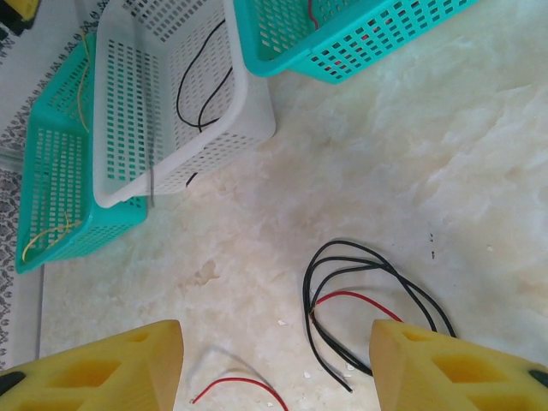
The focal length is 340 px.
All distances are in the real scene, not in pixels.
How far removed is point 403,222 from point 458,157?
0.224 feet

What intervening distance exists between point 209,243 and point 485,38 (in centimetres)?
35.7

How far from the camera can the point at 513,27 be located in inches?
10.55

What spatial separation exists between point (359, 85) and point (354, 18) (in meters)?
0.114

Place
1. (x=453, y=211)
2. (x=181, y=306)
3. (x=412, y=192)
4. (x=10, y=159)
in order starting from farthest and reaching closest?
(x=10, y=159), (x=181, y=306), (x=412, y=192), (x=453, y=211)

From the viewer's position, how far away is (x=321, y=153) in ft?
1.171

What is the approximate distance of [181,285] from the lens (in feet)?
1.484

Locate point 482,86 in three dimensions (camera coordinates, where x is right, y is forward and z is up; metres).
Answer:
(0.171, 0.274, 0.100)

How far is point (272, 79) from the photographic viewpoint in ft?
1.379

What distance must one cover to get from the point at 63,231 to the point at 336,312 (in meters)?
0.541

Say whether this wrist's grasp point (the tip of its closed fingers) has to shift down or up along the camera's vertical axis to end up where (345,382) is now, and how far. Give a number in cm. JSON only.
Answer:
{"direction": "down", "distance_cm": 11.8}

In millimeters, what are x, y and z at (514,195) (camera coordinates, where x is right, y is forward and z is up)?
(178, 247, 10)

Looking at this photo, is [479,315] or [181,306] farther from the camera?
[181,306]

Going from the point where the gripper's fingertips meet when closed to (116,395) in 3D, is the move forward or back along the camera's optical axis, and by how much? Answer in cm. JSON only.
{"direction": "back", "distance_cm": 3.6}

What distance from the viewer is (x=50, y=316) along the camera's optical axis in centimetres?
68.1

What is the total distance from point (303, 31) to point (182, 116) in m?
0.228

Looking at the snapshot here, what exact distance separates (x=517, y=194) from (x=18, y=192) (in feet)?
3.309

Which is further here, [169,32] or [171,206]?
[169,32]

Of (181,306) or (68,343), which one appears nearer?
(181,306)

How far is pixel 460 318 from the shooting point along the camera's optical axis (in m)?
0.253

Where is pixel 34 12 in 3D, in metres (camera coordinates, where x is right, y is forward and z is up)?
(-0.225, 0.314, 0.185)

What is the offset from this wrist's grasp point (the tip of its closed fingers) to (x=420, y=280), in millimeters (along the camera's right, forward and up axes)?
(120, 182, -23)

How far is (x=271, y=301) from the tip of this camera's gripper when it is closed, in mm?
275

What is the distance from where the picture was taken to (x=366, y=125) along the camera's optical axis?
331 mm

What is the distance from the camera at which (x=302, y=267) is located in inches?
13.57

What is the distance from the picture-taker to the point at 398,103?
315mm

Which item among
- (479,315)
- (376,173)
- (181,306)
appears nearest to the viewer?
(479,315)
